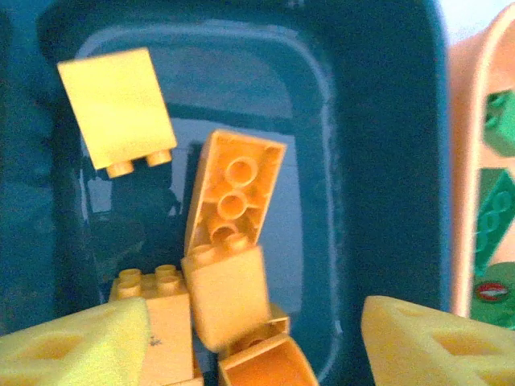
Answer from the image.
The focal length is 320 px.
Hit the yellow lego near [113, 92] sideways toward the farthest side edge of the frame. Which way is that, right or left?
right
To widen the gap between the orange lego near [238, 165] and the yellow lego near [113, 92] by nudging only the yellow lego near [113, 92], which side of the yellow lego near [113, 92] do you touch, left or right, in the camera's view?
right
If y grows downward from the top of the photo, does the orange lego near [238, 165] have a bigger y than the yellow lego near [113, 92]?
yes
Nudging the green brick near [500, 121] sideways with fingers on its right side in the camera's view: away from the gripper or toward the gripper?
toward the gripper
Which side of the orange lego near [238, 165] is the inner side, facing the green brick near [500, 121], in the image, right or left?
right
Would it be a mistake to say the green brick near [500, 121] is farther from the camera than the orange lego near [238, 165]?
no
